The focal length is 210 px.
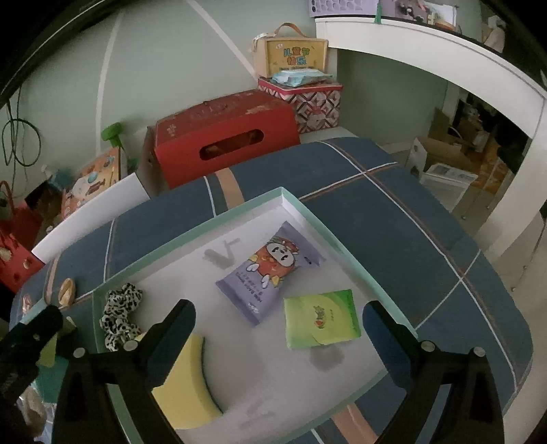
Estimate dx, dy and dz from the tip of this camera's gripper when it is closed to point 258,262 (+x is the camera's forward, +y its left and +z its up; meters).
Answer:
(0.067, 0.018, 0.016)

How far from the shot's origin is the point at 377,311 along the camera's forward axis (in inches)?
3.51

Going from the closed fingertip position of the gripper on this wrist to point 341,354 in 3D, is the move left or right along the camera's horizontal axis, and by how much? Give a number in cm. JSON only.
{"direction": "right", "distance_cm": 5.8}

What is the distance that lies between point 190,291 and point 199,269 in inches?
1.11

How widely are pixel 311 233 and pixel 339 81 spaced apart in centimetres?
76.0

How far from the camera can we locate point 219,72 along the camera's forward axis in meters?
0.466

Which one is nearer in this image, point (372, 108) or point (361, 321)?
point (361, 321)

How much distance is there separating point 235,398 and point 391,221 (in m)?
0.266

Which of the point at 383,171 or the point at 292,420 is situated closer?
the point at 292,420

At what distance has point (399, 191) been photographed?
27.4 centimetres

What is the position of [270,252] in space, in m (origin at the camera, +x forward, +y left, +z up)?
(0.197, 0.006, -0.011)

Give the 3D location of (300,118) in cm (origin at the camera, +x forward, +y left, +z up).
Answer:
(50.7, -6.5, 33.8)

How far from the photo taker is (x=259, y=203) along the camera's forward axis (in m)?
0.253

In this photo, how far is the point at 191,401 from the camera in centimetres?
12.3

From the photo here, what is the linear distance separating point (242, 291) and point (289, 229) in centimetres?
8.0

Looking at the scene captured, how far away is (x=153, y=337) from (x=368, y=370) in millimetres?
178

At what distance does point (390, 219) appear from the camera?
0.801ft

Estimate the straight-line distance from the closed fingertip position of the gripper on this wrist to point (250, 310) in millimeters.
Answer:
68

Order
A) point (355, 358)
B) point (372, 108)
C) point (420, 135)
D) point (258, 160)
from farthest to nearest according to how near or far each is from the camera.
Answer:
point (420, 135)
point (372, 108)
point (258, 160)
point (355, 358)

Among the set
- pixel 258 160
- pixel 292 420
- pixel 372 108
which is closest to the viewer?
pixel 292 420

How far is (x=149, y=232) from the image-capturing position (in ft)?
0.904

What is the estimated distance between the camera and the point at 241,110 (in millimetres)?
417

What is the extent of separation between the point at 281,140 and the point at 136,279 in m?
0.413

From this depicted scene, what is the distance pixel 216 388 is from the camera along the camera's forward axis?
0.155 metres

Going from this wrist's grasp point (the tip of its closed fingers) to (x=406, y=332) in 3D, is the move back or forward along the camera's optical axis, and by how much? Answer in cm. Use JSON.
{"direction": "back", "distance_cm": 5.7}

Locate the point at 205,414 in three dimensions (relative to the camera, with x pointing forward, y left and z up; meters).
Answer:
(0.117, 0.056, -0.137)

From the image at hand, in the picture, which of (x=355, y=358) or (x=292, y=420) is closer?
(x=292, y=420)
